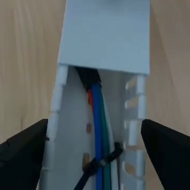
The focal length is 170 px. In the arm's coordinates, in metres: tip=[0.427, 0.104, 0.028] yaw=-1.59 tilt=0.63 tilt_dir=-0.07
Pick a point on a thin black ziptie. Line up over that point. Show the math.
Thin black ziptie: pixel (104, 160)
Where the gripper would land: (97, 127)
Error right in the image ≈ 0.005 m
Error up in the image ≈ -0.022 m
Image right, in the arm's axes = (cos(yaw), sin(yaw)) = (cos(-1.59), sin(-1.59)) = (-0.019, -1.000)
Image up, in the arm's axes = (-sin(yaw), cos(yaw)) = (1.000, -0.019)
Move = error right * image right + error up * image up = 0.005 * (-0.019, -1.000) + (-0.022) * (1.000, -0.019) = (-0.022, -0.005) m
New position = tip + move = (0.427, 0.104) + (-0.022, -0.005) = (0.405, 0.099) m
Distance to move = sqrt((-0.022)^2 + (-0.005)^2) = 0.023 m
Already lined up (within 0.02 m)? 0.023 >= 0.02, so no
